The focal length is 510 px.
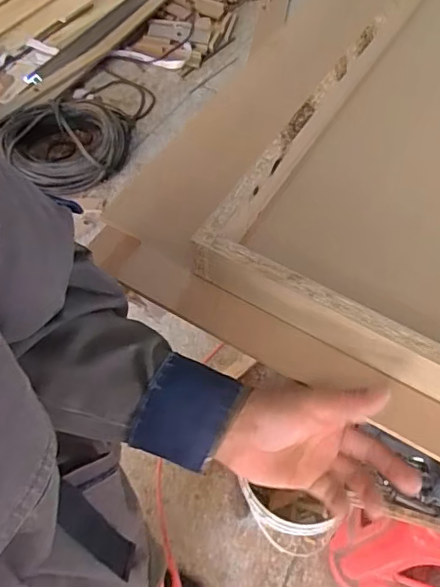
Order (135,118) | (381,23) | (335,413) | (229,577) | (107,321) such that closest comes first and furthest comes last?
(335,413) → (107,321) → (381,23) → (229,577) → (135,118)

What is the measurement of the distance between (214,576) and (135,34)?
92.13 inches

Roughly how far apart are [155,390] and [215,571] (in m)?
1.10

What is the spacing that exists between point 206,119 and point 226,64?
13.99 inches

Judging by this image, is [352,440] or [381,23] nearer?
[352,440]

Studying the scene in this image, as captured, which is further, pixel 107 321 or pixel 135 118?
pixel 135 118

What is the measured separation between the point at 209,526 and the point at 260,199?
1.13 meters

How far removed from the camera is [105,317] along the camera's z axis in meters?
0.44

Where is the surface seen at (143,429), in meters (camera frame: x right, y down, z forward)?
(-0.058, 0.105, 0.422)

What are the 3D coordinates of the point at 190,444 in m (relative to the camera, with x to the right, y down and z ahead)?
(-0.021, 0.115, 0.415)

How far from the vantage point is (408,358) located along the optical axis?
0.40 meters

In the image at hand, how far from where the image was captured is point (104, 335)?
0.42 m

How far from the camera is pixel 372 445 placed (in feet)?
1.41

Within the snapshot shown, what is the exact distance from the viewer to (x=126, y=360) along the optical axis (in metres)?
0.42

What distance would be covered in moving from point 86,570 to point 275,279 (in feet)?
0.91

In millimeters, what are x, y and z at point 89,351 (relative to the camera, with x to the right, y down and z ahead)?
(-98, 43, 415)

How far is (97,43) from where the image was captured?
246.9 centimetres

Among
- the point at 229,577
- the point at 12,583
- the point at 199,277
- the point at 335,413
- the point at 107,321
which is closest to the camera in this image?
the point at 12,583

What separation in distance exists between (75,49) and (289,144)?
2.27 meters

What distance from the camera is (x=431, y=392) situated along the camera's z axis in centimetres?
41.7

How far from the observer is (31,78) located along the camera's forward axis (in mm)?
2291

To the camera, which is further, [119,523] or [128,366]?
[119,523]

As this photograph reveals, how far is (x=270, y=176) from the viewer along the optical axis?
49.5 cm
